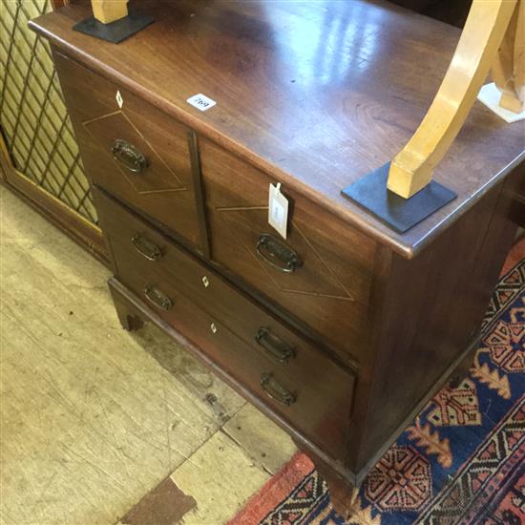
Along its longest axis, the drawer front located at (231,329) measures 0.7 m.
Relative to the camera, the printed price tag located at (278,210) sits at a depth of 1.4 m.
Seen from the camera, the brass drawer handle located at (278,253) lies at a depth of 1.4 m.
The camera sees the black square metal base located at (394,202) at a depth of 1.3 m.
